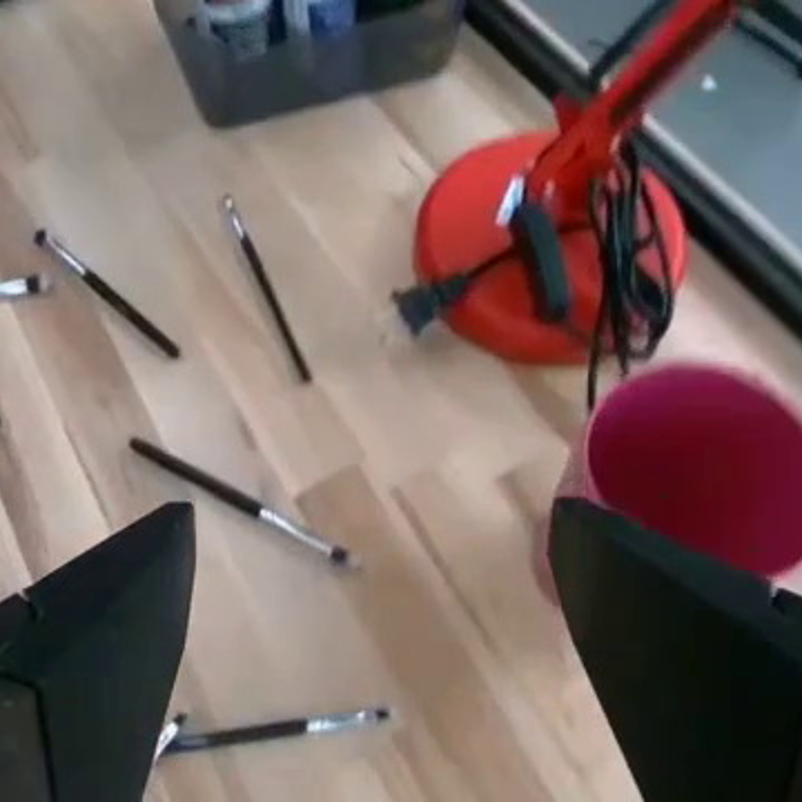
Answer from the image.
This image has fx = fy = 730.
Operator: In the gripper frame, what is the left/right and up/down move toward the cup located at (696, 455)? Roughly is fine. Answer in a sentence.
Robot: To line the gripper up with the cup located at (696, 455) in its own frame, it should move 0.13 m to the right and 0.06 m down.
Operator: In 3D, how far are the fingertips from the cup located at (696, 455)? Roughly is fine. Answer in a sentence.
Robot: The gap from the gripper tips to the cup located at (696, 455) is around 0.21 m.
